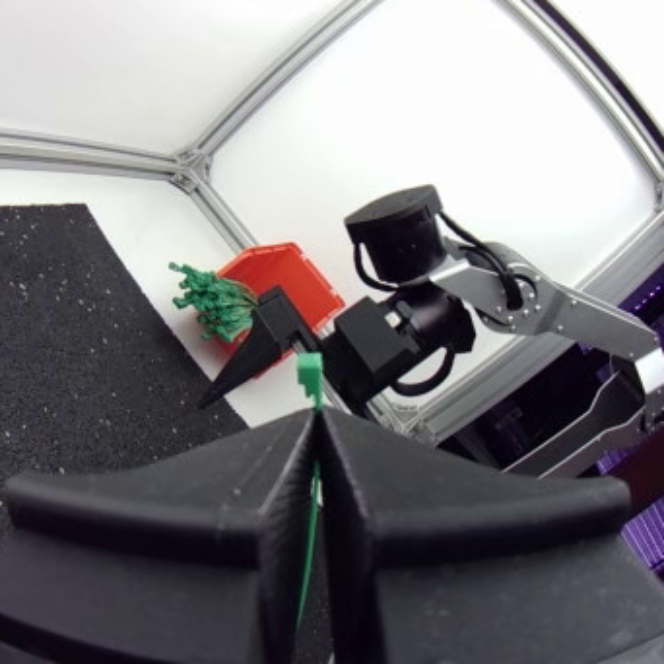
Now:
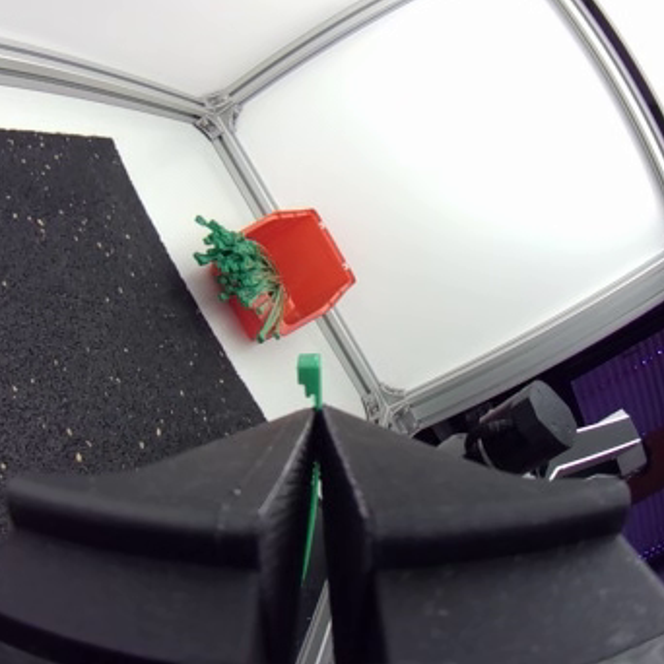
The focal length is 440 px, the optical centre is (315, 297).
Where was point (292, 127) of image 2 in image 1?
[263, 168]
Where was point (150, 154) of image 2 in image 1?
[127, 215]
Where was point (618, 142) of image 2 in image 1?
[582, 117]
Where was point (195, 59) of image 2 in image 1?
[157, 118]
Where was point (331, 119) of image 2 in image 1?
[298, 153]
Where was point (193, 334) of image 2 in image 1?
[182, 376]
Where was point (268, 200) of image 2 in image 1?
[253, 243]
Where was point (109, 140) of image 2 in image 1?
[83, 206]
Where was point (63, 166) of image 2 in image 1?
[39, 234]
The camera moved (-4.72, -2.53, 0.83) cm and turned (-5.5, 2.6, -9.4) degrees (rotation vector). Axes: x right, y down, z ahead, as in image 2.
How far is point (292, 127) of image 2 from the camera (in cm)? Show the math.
Same point in image 1: (263, 168)
Lens distortion: too large to triangulate
Depth ~ 82.1 cm
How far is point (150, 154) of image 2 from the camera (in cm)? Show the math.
Same point in image 1: (127, 215)
Lens distortion: too large to triangulate
Depth ~ 59.5 cm
